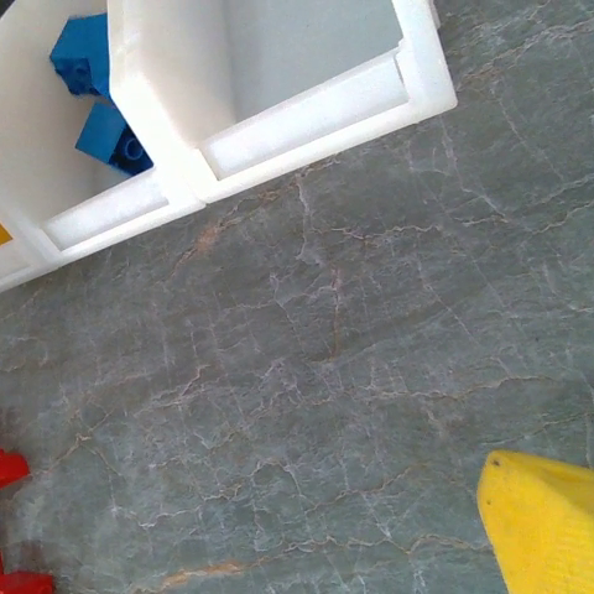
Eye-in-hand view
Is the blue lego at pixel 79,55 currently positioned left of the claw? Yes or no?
yes
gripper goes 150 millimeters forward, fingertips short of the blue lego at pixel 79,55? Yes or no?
yes
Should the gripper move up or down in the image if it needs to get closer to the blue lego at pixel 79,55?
up
